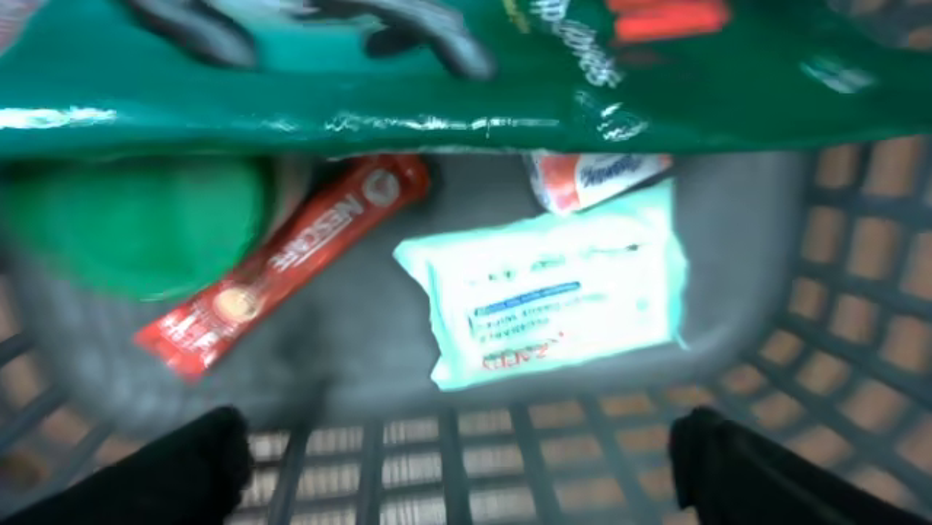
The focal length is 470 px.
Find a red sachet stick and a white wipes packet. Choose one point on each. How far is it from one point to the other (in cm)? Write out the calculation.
Red sachet stick: at (284, 263), depth ≈ 20.5 cm
White wipes packet: at (561, 298), depth ≈ 20.6 cm
Difference in the image plane ≈ 12.1 cm
Depth difference = 20.6 − 20.5 = 0.1 cm
Distance = √(difference in the image plane² + depth difference²) = √(12.1² + 0.1²) = 12.1 cm
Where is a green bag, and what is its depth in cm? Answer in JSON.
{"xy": [436, 73], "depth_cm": 10.5}
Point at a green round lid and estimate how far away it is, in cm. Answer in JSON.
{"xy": [139, 219], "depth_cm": 12.4}
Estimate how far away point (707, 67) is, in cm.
12.4
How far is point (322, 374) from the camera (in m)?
0.236
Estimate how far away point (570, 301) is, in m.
0.207
